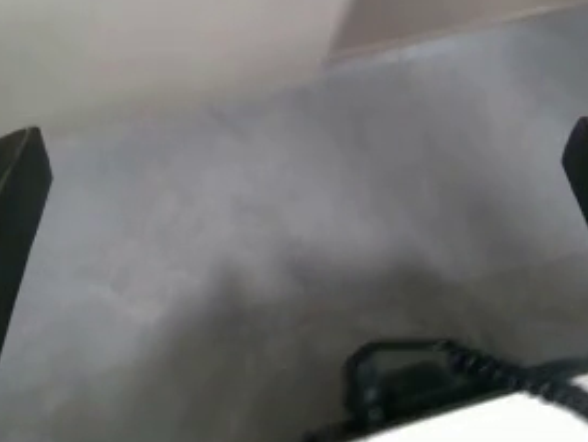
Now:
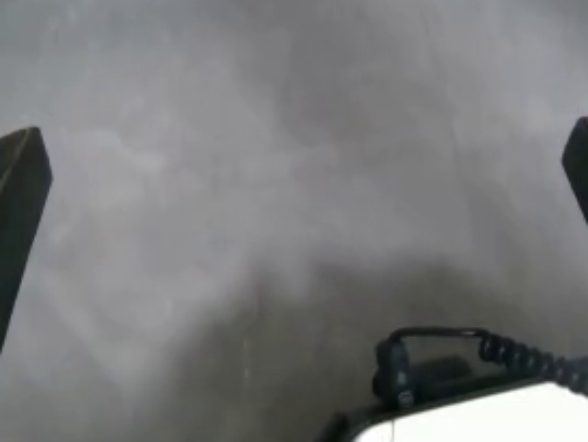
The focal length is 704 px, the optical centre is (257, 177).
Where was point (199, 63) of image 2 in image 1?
[189, 205]
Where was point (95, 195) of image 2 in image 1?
[86, 357]
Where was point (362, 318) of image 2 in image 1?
out of view
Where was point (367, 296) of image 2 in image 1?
out of view
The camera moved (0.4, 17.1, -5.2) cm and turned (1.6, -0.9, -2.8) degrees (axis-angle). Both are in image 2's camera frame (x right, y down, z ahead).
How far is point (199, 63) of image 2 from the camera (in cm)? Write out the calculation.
Same point in image 1: (189, 205)
Lens distortion: small
Corrected for the turn = (189, 205) rotated by (-1.6, 0.9, 2.8) degrees = (198, 222)
Parallax in y = 222 - 63 = 159 px
Pixels from centre = 222 - 177 = 45 px
Depth = (focal length · move down - pixels from centre · move ahead) / parallax = (704 · 17.1 - 45 · (-5.2)) / 159 = (12038.4 - (-234)) / 159 = 12272.4 / 159 = 77.2 cm
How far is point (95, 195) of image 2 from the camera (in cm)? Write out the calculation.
Same point in image 1: (86, 357)
Lens distortion: small
Corrected for the turn = (86, 357) rotated by (-1.6, 0.9, 2.8) degrees = (87, 369)
Parallax in y = 369 - 195 = 174 px
Pixels from centre = 369 - 177 = 192 px
Depth = (focal length · move down - pixels from centre · move ahead) / parallax = (704 · 17.1 - 192 · (-5.2)) / 174 = (12038.4 - (-998.4)) / 174 = 13036.8 / 174 = 74.9 cm
